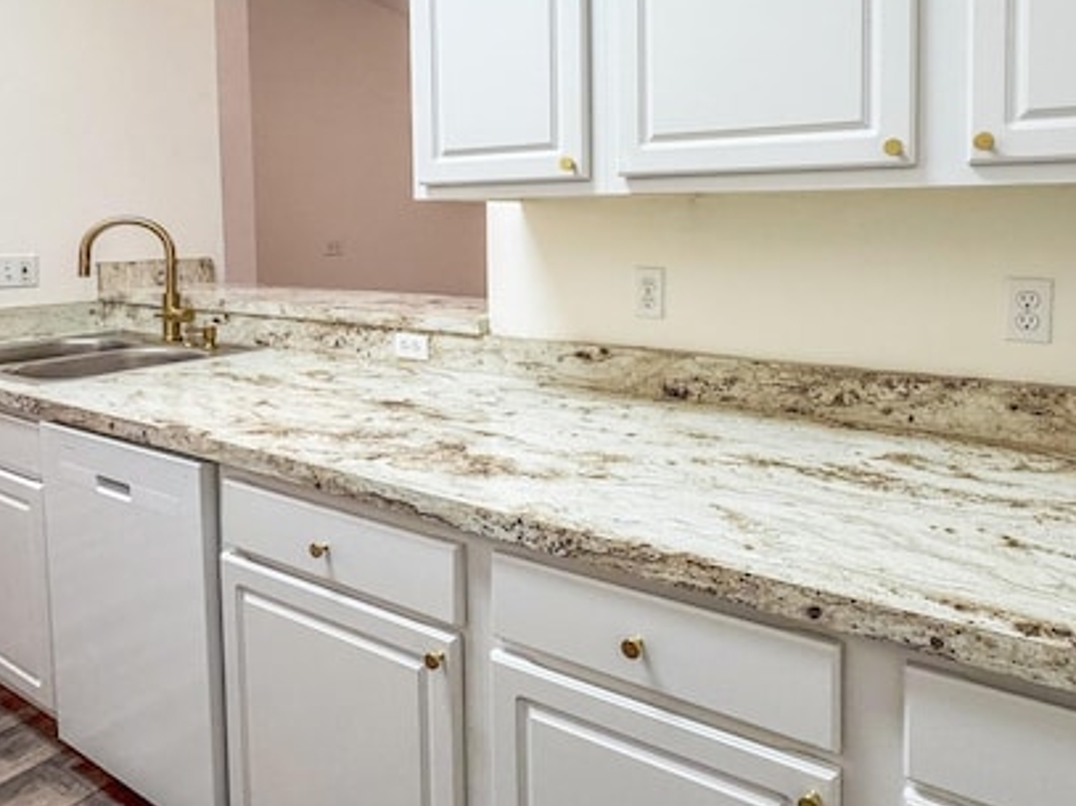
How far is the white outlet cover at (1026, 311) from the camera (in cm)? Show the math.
Endpoints: (1029, 277), (1029, 344)
True span ≈ 10.5 cm
Apparent span = 344 − 277 = 67 px
Focal length ≈ 950 px
Distance = focal length × true span / apparent span = 950 × 10.5 / 67 = 148.9 cm
